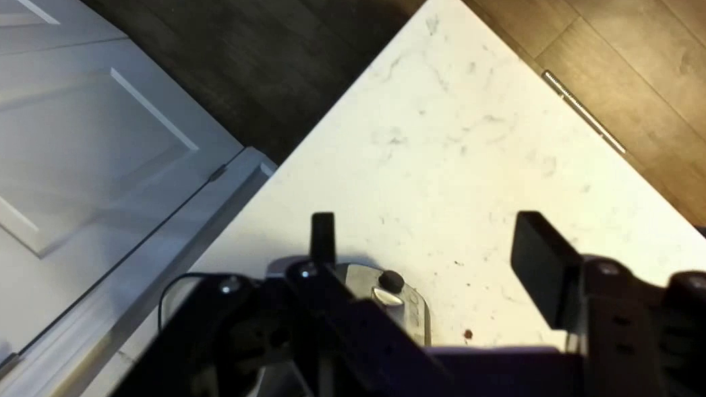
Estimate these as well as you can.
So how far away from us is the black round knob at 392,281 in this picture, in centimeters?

Around 55.4 centimeters.

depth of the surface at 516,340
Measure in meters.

Around 0.621 meters.

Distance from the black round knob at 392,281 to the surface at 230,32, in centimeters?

Around 117.0 centimeters.

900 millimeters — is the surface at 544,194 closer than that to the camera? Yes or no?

Yes.

